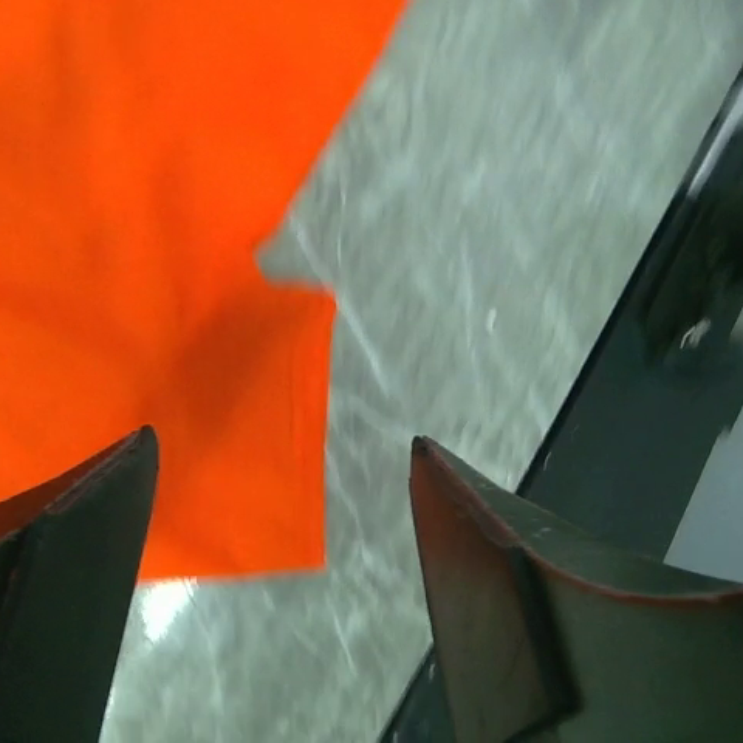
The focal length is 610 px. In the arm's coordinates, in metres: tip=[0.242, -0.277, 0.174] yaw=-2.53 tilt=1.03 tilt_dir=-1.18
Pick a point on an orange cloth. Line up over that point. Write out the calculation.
Orange cloth: at (51, 178)
Spot straight below the gripper: (188, 444)
Offset right in the picture ≈ -0.069 m
Offset up in the picture ≈ 0.121 m
Picture right, in the arm's axes = (cos(yaw), sin(yaw)) = (cos(-2.53), sin(-2.53)) = (-0.819, -0.574)
Picture up, in the arm's axes = (-sin(yaw), cos(yaw)) = (0.574, -0.819)
Move = offset right × picture right + offset up × picture up = -0.069 × (-0.819, -0.574) + 0.121 × (0.574, -0.819) = (0.126, -0.059) m
Target = tip + move = (0.242, -0.277) + (0.126, -0.059) = (0.368, -0.336) m
Distance to move = √(0.126² + (-0.059)²) = 0.139 m
Lined up already (within 0.02 m)? 0.139 ≥ 0.02, so no
